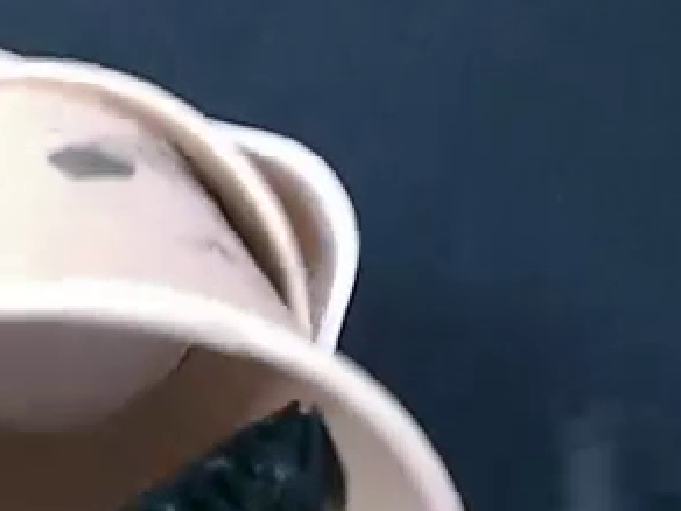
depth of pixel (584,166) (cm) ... 34.4
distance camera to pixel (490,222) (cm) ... 33.4
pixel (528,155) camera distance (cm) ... 34.0
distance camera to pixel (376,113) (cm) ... 33.2
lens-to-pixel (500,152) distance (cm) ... 33.9
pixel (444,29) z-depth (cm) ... 34.2
